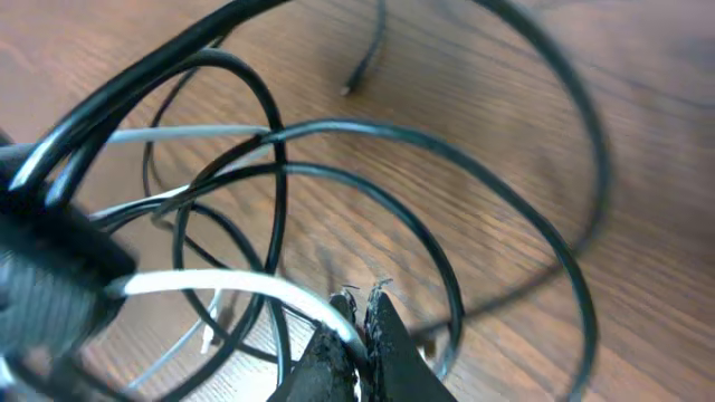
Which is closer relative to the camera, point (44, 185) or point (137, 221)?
point (44, 185)

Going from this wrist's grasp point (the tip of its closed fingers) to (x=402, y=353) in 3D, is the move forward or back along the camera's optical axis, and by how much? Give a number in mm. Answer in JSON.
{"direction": "back", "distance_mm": 30}

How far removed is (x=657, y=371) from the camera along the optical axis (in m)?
0.194

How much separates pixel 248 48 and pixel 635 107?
1.060 ft

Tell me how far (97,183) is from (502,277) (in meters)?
0.389

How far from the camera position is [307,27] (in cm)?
33.8

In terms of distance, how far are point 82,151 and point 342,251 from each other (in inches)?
7.95

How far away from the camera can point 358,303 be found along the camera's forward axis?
25.2cm

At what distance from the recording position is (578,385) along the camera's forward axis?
202 millimetres

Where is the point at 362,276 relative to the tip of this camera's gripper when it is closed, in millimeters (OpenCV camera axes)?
(6, 20, 163)

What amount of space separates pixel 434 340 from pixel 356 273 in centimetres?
6.8

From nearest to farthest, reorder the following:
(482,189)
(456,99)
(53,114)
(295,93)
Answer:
(482,189) → (456,99) → (295,93) → (53,114)

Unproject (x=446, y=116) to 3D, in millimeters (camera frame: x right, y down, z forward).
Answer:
(69, -62, 271)

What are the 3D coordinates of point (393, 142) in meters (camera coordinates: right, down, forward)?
(0.030, -0.044, 0.279)

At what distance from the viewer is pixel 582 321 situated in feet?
0.689

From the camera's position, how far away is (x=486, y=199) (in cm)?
24.5

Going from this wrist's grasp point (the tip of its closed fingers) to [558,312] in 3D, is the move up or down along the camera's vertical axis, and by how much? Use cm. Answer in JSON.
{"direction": "down", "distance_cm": 3.3}

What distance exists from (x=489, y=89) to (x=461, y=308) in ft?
0.518

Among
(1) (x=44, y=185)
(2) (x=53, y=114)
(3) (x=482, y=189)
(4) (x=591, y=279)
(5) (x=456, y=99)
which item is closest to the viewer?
(1) (x=44, y=185)

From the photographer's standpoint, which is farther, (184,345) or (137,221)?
(137,221)

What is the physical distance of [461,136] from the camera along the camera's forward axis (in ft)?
0.863

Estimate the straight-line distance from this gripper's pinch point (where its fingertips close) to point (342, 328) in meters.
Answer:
0.021

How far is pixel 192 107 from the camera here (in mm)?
356

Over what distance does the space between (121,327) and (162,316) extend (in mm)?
45

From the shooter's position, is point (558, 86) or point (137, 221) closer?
point (558, 86)

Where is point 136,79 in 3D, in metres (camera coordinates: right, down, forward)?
(-0.046, -0.025, 0.076)

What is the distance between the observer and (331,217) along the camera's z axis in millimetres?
277
